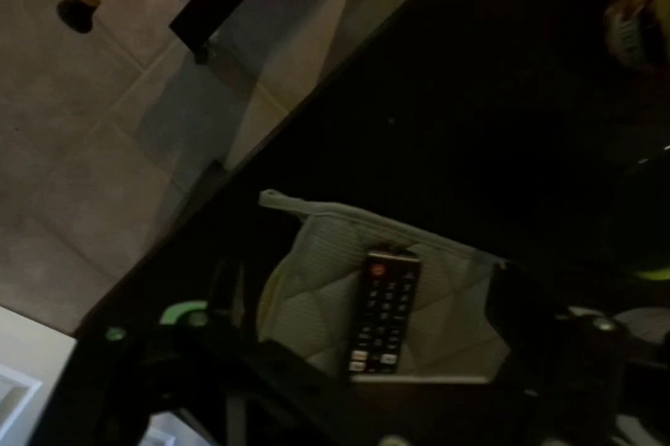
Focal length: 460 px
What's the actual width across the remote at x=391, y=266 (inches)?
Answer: That'd be about 1.7 inches.
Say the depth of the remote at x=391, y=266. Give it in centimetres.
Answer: Around 34.2 centimetres.
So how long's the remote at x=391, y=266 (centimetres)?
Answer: 10.2 centimetres end to end.
